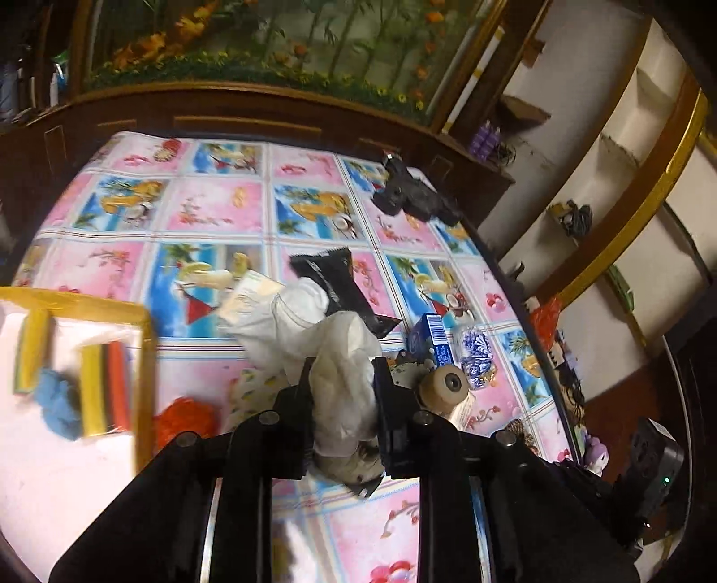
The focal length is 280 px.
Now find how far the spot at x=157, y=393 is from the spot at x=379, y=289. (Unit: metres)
Around 0.273 m.
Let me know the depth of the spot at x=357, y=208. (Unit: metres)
Close to 0.442 m.
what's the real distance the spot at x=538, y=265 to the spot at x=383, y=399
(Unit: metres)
It's about 1.542 m.
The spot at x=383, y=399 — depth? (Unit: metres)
0.091 m or so.
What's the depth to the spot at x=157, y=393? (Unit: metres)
It's about 0.183 m away.
